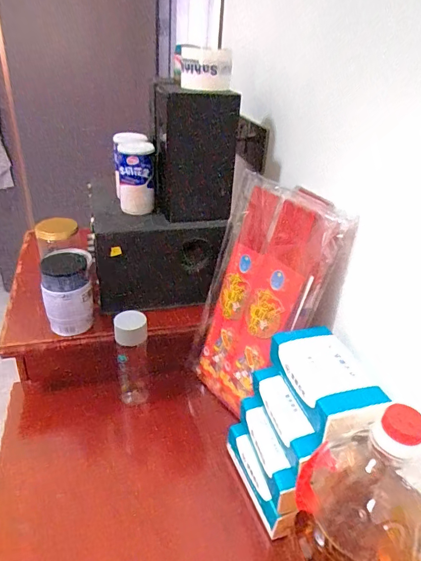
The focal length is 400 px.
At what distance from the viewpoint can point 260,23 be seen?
69.2 cm

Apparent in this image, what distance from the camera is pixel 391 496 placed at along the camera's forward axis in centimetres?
34.0

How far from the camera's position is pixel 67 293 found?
68.3 cm

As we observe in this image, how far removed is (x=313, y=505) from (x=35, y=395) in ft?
1.921

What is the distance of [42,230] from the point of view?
83.5cm

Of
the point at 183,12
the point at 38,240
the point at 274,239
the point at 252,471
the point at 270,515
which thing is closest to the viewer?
the point at 270,515

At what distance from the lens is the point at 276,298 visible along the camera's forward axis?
2.111 ft

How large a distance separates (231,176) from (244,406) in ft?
1.319

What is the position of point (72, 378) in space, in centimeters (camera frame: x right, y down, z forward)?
(-26.8, 19.0, 77.4)

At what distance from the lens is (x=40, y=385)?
0.774 m

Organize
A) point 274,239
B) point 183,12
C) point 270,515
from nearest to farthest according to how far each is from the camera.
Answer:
point 270,515, point 274,239, point 183,12

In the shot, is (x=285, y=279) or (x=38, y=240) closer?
(x=285, y=279)

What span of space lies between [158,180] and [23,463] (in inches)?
23.68

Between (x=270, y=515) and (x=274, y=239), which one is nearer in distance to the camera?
(x=270, y=515)

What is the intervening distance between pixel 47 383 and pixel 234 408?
14.29 inches

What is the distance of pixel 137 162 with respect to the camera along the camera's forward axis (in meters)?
0.727

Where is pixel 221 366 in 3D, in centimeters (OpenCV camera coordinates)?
(2.1, 16.4, 75.7)

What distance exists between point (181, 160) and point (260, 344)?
0.360 meters

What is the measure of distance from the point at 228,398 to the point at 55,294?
363 mm

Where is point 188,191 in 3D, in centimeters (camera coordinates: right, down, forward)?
(-4.0, -16.7, 74.5)

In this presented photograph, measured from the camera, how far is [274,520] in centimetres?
53.2

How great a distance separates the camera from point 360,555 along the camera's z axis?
0.340 metres

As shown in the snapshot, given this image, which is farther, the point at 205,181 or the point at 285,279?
the point at 205,181
